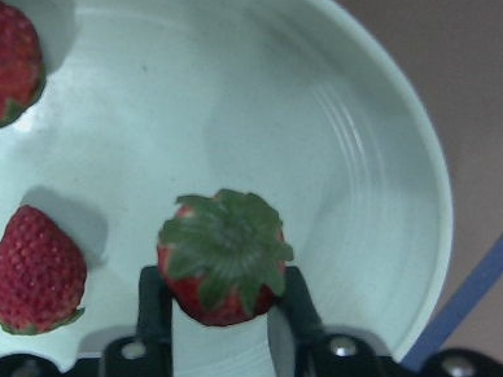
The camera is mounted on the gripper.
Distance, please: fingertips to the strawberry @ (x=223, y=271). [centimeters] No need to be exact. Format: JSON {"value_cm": 3}
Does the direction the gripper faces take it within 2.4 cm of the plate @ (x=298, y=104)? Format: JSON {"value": false}
